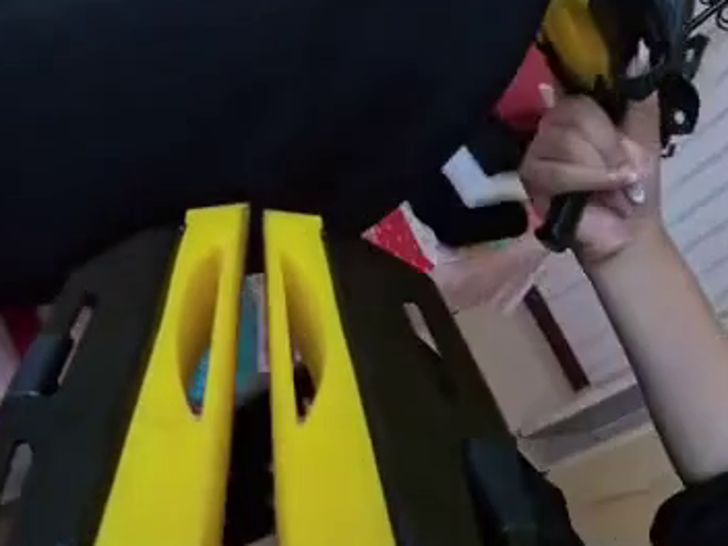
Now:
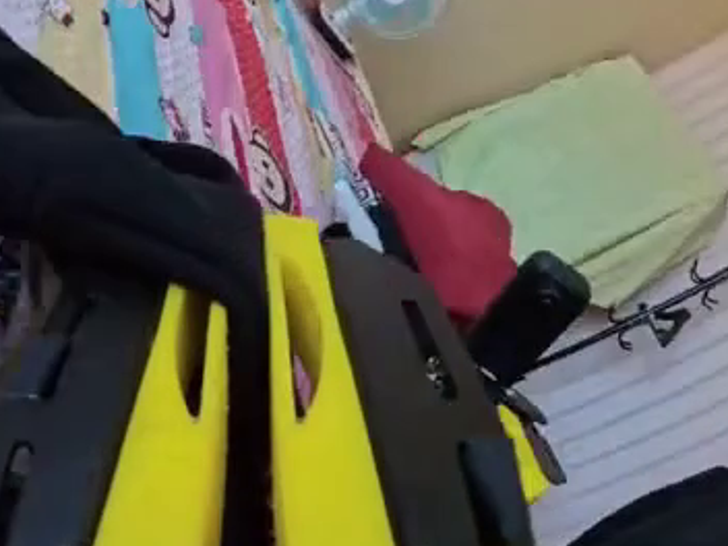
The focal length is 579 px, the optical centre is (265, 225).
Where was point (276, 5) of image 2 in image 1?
out of view
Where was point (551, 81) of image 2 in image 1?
out of view
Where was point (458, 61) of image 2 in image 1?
out of view
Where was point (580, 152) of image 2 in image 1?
out of view
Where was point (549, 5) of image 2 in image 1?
out of view
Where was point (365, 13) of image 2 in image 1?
out of view
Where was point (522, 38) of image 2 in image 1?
out of view
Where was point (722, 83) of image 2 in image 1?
out of view
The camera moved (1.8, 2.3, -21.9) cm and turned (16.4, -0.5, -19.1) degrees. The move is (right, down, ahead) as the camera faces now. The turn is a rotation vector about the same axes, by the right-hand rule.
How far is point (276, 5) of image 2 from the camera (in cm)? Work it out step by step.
Same point in image 1: out of view, so can't triangulate
Estimated depth ≈ 164.2 cm
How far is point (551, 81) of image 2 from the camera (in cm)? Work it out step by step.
Same point in image 1: out of view, so can't triangulate
Estimated depth ≈ 277.3 cm
